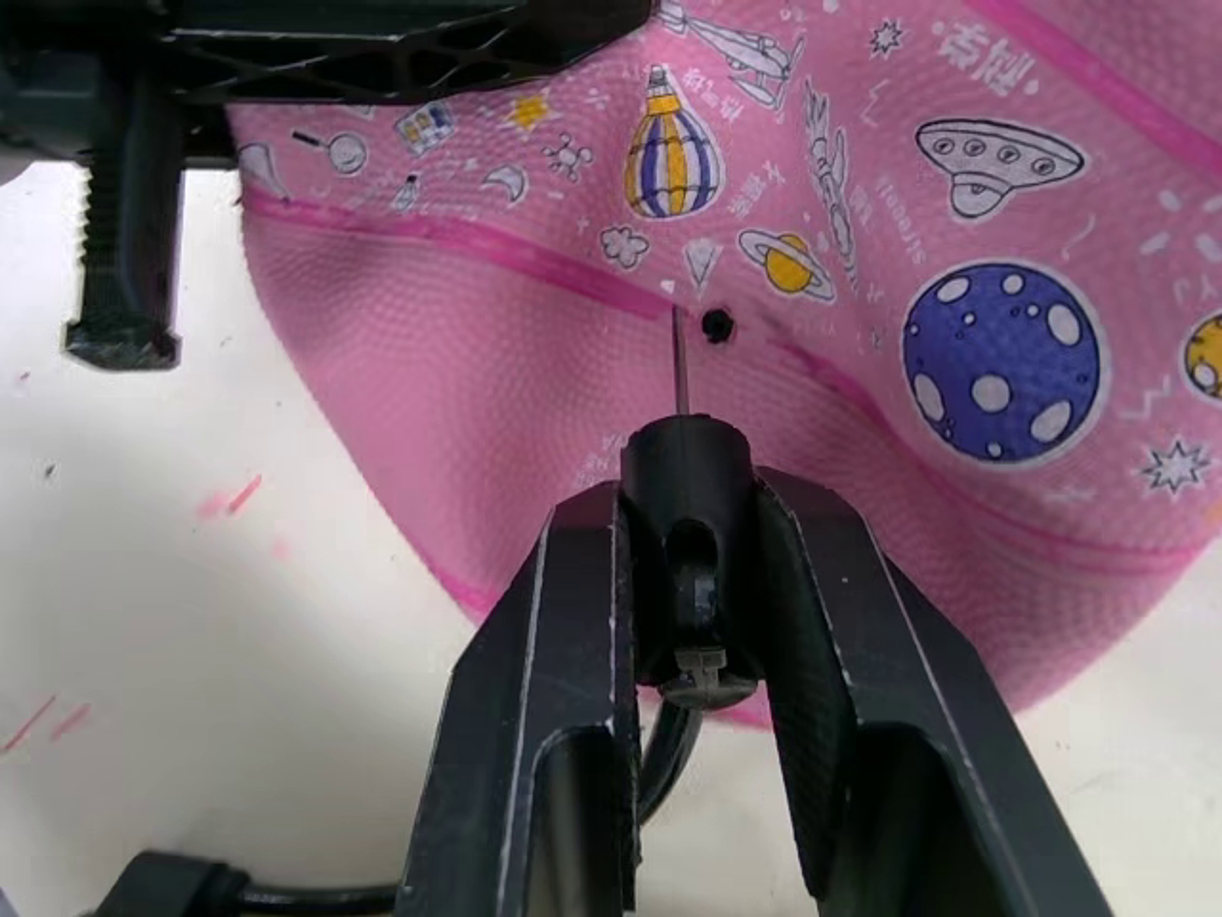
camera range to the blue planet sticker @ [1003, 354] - 8.8 centimetres.
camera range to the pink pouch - 9.4 centimetres.
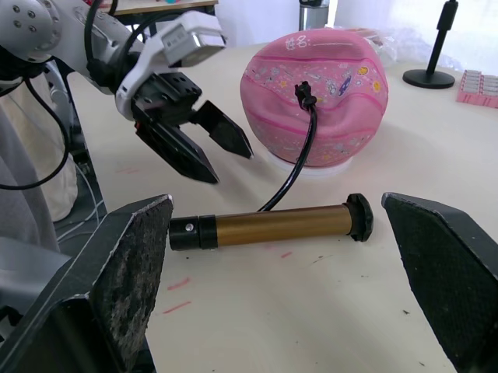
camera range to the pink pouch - 34.7 centimetres.
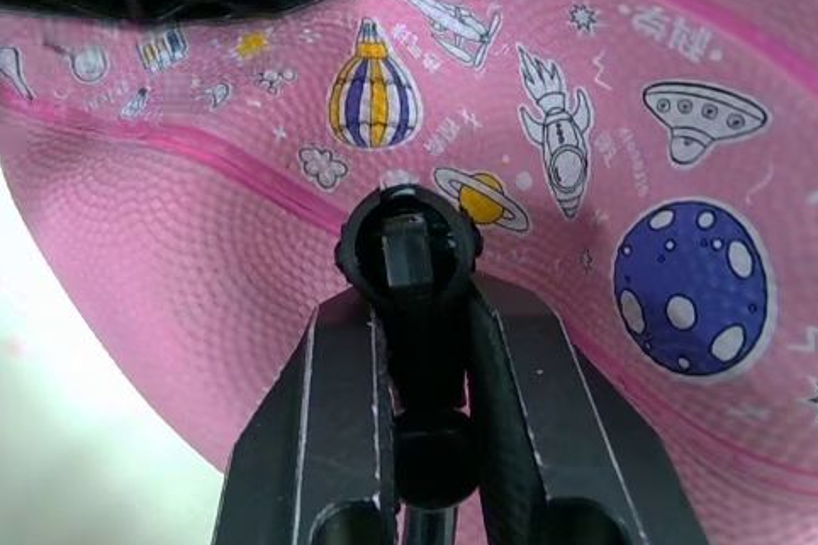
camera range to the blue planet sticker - 9.1 centimetres.
